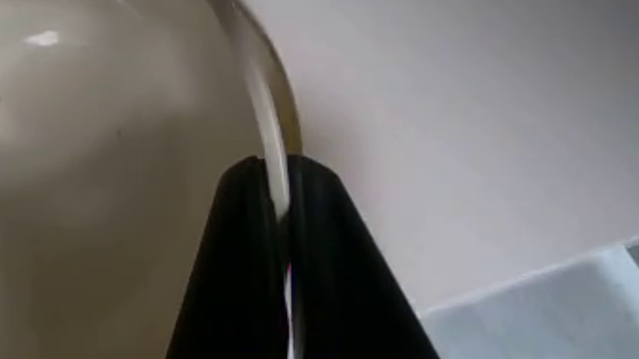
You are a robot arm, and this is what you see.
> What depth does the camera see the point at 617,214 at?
8.6 inches
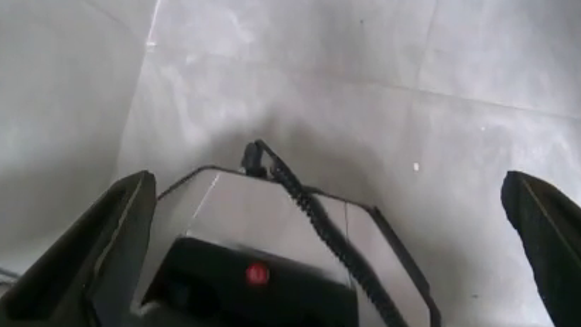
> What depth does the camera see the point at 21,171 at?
30.5 inches
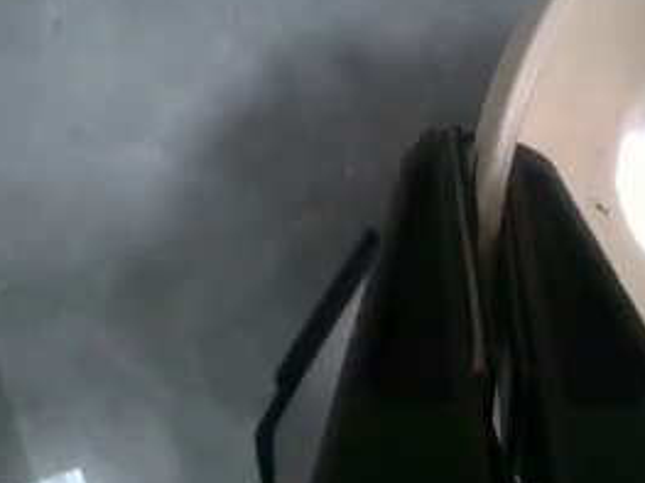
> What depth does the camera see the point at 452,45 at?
27.3 inches
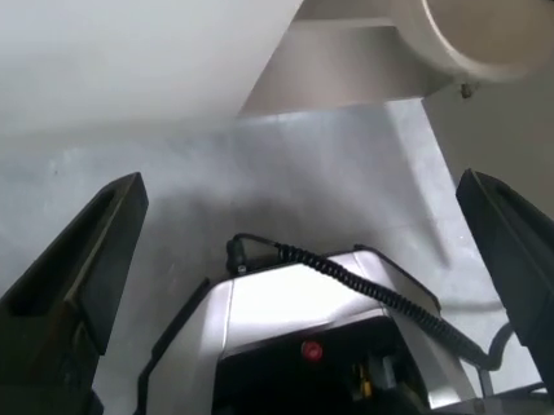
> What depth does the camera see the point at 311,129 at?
33.9 inches
